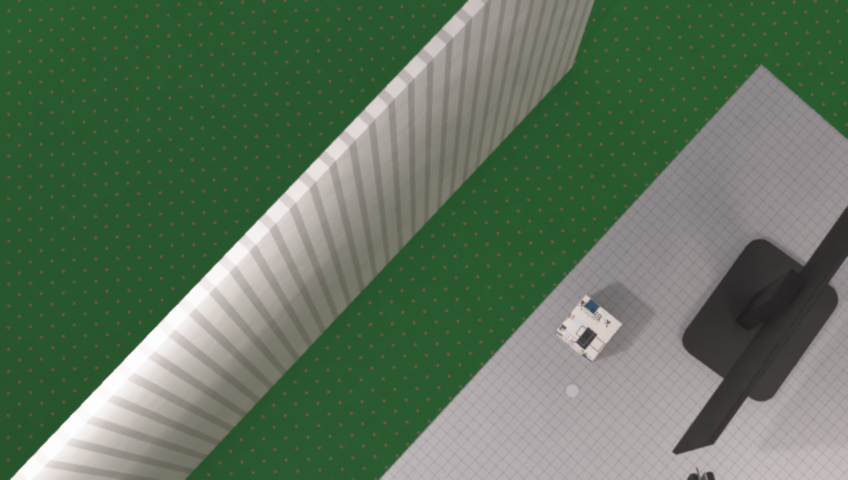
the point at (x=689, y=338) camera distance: 8.8 ft
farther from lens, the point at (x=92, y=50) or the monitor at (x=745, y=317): The point at (x=92, y=50)
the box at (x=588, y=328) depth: 8.6 ft
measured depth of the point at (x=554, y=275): 11.7 ft
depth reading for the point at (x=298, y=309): 9.9 ft
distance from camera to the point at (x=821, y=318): 8.8 ft
